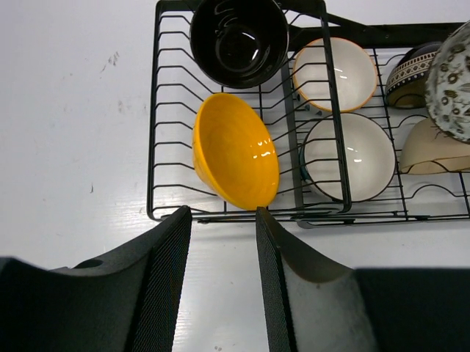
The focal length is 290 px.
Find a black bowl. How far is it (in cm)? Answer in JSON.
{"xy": [239, 40], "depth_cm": 36.0}
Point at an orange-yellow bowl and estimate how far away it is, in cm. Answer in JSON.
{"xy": [235, 150], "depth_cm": 31.9}
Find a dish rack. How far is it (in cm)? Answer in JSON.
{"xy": [154, 110], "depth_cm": 31.3}
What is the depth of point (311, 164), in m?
0.339
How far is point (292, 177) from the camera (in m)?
0.418
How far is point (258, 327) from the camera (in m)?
0.379
